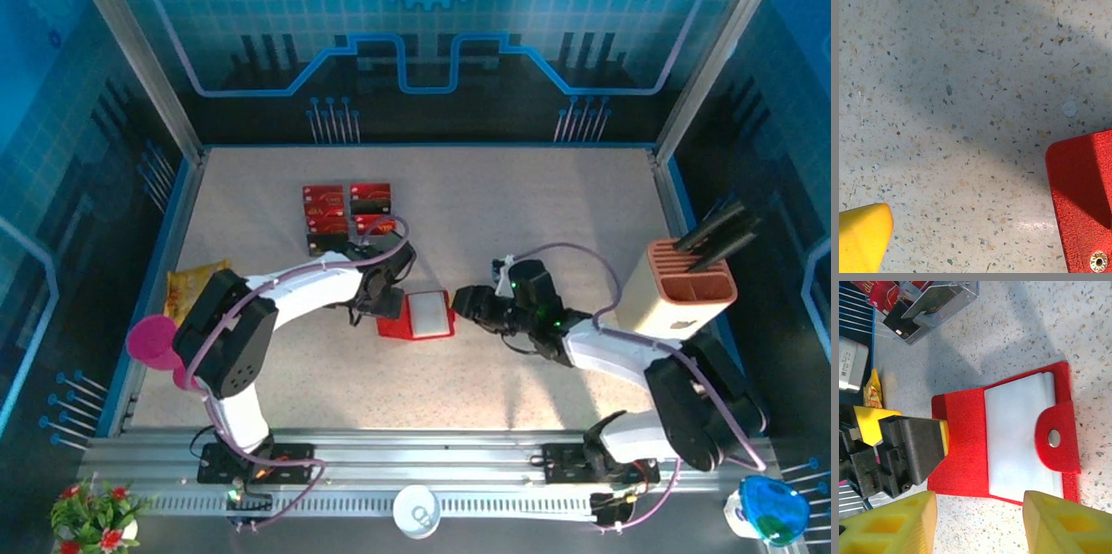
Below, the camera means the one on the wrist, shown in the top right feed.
Getting the TCP in line with the snap stud near 1095,261 takes 1.6 in right and 0.8 in down.
The remaining forward travel before the fingers are even with the holder near 1111,170 is 0.4 in.
Measured left/right from the fingertips, the holder near 1111,170 sits 1.8 in right.
